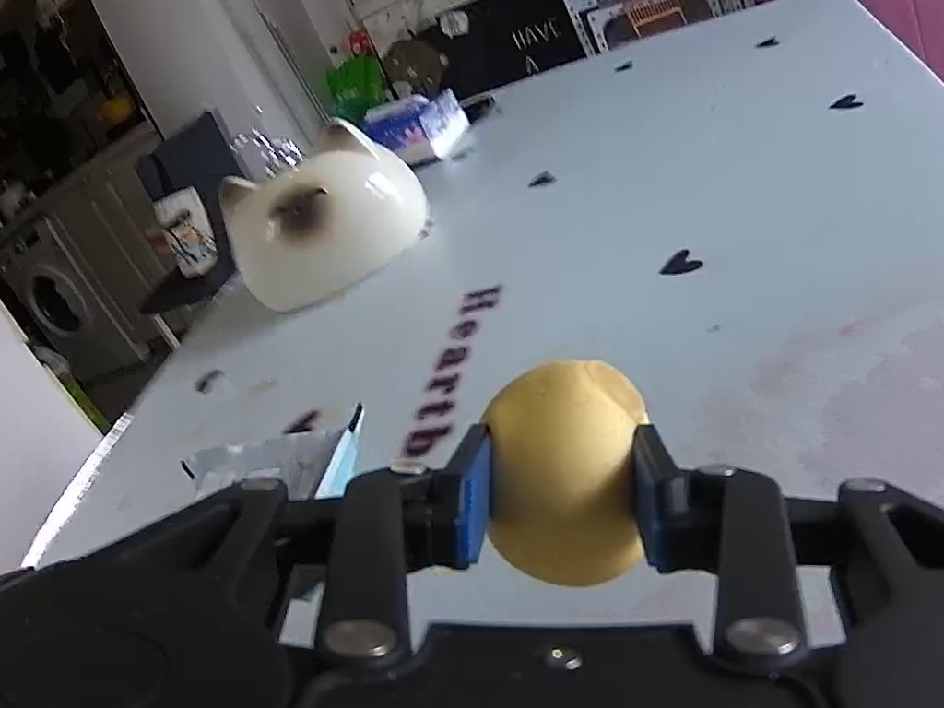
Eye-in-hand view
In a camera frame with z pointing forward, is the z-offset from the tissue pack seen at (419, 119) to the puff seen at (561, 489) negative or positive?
Negative.

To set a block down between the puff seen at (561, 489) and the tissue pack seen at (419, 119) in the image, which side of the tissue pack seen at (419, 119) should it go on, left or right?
Right.

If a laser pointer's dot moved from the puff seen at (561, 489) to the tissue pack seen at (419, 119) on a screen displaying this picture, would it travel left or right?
Left.

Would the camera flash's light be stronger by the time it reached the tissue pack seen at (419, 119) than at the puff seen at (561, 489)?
No.

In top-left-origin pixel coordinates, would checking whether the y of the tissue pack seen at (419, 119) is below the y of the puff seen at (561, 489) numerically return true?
Yes.

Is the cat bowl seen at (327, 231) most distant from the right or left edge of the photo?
Right.

